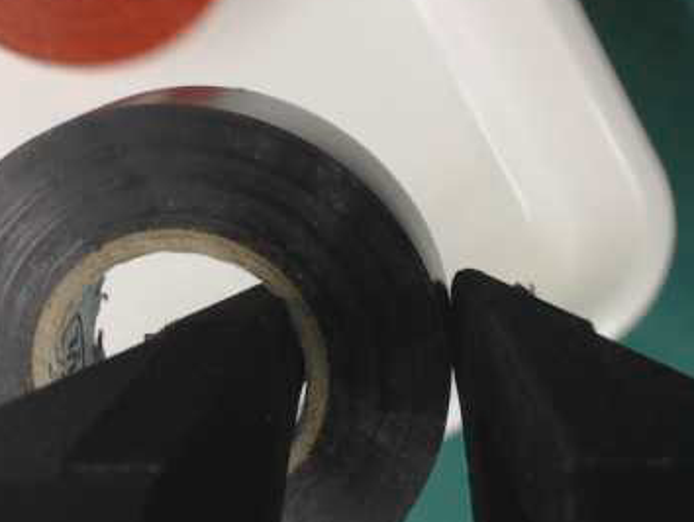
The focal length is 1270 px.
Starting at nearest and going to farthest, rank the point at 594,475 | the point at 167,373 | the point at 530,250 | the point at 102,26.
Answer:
the point at 594,475
the point at 167,373
the point at 102,26
the point at 530,250

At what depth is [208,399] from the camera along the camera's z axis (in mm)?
110

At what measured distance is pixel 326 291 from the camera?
0.467 feet

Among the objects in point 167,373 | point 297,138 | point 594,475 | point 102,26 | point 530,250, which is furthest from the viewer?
point 530,250

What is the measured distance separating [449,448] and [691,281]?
0.077 metres

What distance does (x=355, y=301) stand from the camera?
14.2 cm

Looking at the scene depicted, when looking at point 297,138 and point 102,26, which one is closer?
point 297,138

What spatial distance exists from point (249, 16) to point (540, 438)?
225 mm

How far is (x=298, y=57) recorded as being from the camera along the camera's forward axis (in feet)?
1.034

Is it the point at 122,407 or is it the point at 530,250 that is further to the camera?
the point at 530,250

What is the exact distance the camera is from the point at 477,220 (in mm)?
323

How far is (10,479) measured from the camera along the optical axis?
3.52 inches

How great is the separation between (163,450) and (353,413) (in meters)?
0.051

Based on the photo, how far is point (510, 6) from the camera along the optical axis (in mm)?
293

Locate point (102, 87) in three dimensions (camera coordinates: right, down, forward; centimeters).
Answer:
(-5.9, -4.2, 31.1)

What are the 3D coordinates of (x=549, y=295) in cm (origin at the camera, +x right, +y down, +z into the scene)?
(5.2, 0.9, 32.1)

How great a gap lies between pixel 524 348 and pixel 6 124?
21.9 centimetres

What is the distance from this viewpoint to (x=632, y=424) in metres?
0.098

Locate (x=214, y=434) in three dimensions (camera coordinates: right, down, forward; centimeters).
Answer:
(-1.1, 1.5, 11.1)

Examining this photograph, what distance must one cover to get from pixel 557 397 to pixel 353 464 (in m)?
0.047

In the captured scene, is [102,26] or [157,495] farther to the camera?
[102,26]

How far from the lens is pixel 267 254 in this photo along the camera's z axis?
0.465 ft

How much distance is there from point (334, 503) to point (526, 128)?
0.183 meters
